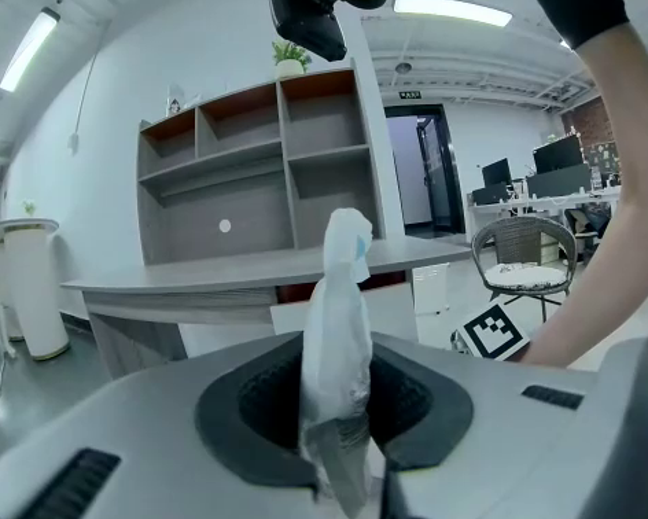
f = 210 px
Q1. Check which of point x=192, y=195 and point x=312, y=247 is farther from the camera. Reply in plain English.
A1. Point x=192, y=195, it's more distant.

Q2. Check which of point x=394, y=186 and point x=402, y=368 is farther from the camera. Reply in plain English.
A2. Point x=394, y=186, it's more distant.

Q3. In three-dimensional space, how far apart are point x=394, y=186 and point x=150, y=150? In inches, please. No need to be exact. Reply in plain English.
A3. It comes to 41 inches.

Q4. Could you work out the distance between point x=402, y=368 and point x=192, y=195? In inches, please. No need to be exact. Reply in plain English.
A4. My estimate is 38 inches.

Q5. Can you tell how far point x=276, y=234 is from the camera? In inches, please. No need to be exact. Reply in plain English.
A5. The depth is 30 inches.

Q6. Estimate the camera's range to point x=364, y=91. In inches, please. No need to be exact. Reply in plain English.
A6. 25 inches or so.

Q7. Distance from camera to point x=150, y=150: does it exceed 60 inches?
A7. No

